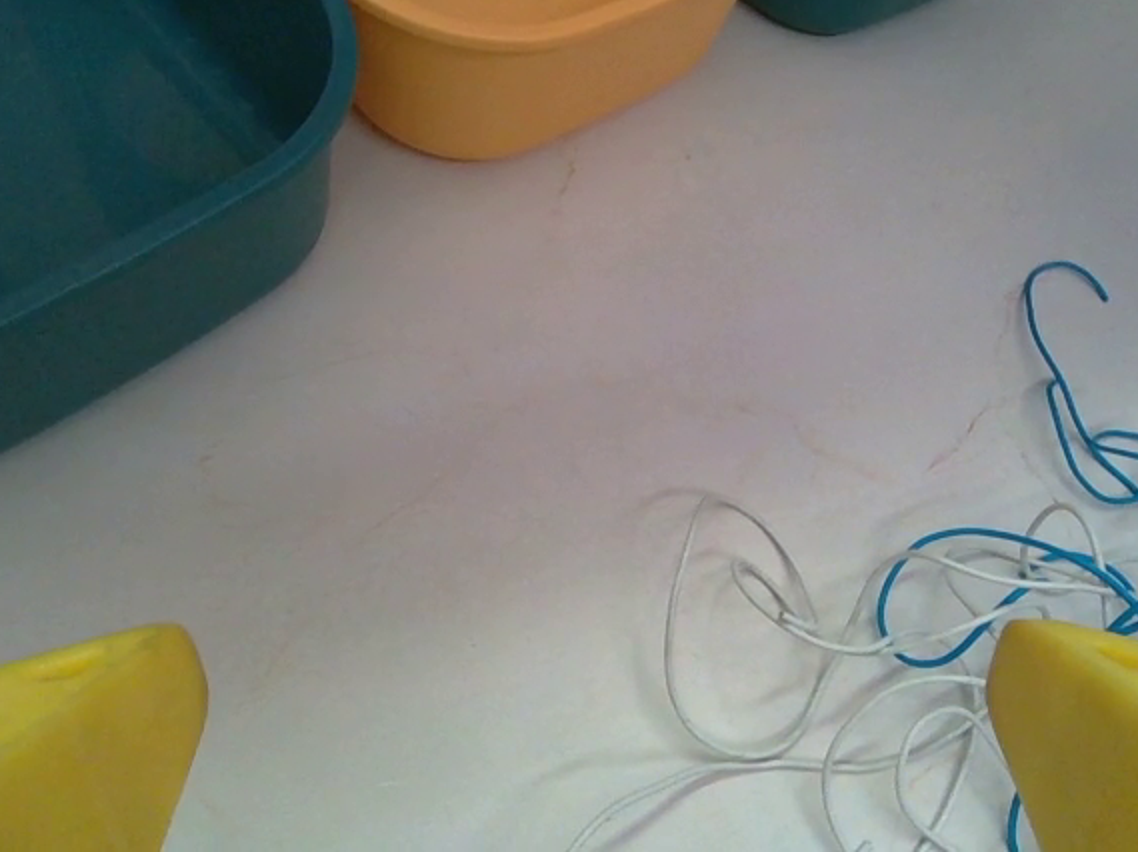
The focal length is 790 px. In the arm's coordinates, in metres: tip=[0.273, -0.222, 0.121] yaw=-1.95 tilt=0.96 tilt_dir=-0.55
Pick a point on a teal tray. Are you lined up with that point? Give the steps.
Teal tray: pixel (151, 53)
Spot straight below the gripper: (486, 725)
Offset right in the image ≈ -0.115 m
Offset up in the image ≈ 0.187 m
Image right, in the arm's axes = (cos(yaw), sin(yaw)) = (cos(-1.95), sin(-1.95)) = (-0.370, -0.929)
Image up, in the arm's axes = (-sin(yaw), cos(yaw)) = (0.929, -0.370)
Move = offset right × image right + offset up × image up = -0.115 × (-0.370, -0.929) + 0.187 × (0.929, -0.370) = (0.216, 0.038) m
Target = tip + move = (0.273, -0.222) + (0.216, 0.038) = (0.489, -0.184) m
Length of the move = √(0.216² + 0.038²) = 0.219 m
Lined up (within 0.02 m)? 0.219 ≥ 0.02, so no
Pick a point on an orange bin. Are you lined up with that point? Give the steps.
Orange bin: pixel (457, 67)
Spot straight below the gripper: (486, 725)
Offset right in the image ≈ -0.023 m
Offset up in the image ≈ 0.151 m
Image right, in the arm's axes = (cos(yaw), sin(yaw)) = (cos(-1.95), sin(-1.95)) = (-0.370, -0.929)
Image up, in the arm's axes = (-sin(yaw), cos(yaw)) = (0.929, -0.370)
Move = offset right × image right + offset up × image up = -0.023 × (-0.370, -0.929) + 0.151 × (0.929, -0.370) = (0.149, -0.035) m
Target = tip + move = (0.273, -0.222) + (0.149, -0.035) = (0.422, -0.257) m
Length of the move = √(0.149² + (-0.035)²) = 0.153 m
Lined up (within 0.02 m)? 0.153 ≥ 0.02, so no
